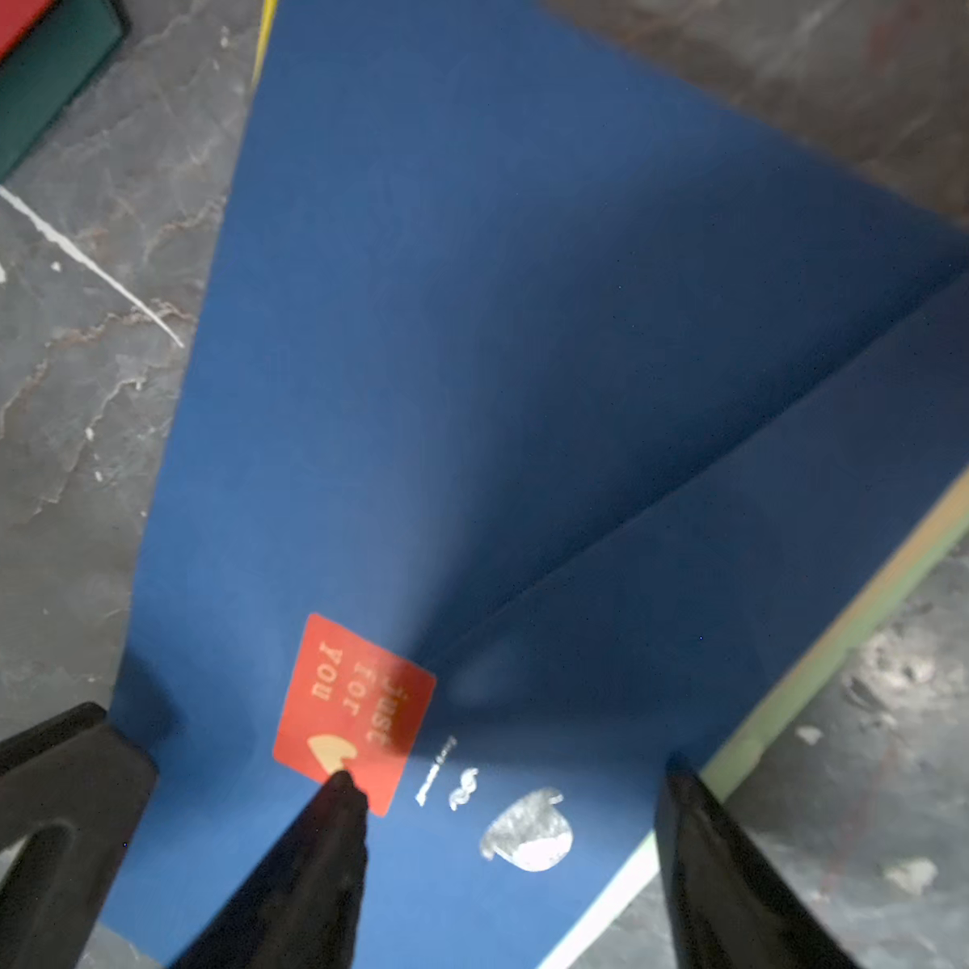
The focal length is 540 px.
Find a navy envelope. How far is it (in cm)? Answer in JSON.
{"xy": [530, 337], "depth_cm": 8.4}
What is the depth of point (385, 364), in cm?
9.4
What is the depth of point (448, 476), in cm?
9.4
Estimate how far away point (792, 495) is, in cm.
7.7
